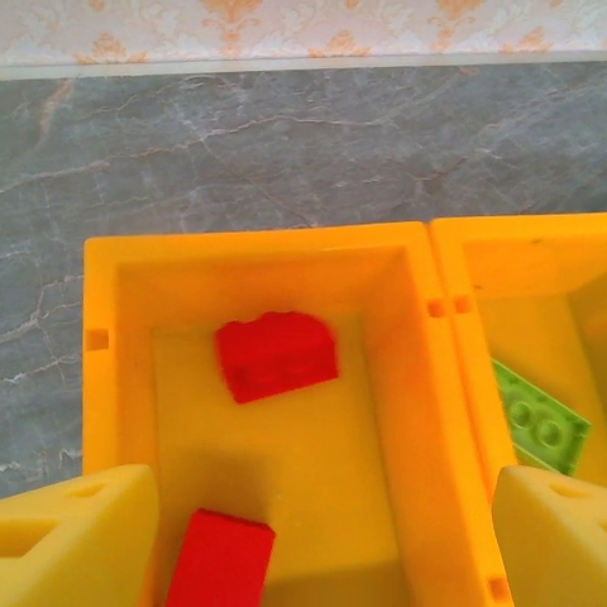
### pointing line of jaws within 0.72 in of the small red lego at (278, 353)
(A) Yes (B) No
(B)

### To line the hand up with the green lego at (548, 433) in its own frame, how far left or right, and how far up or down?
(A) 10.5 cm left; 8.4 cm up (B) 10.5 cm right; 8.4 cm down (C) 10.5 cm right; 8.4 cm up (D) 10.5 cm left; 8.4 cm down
(B)

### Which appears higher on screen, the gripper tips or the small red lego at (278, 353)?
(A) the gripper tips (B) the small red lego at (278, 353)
(B)

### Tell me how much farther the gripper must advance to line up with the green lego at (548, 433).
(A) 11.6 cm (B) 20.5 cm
(A)

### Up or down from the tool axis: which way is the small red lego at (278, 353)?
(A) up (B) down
(B)

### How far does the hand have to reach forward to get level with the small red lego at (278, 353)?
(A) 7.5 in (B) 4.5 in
(B)

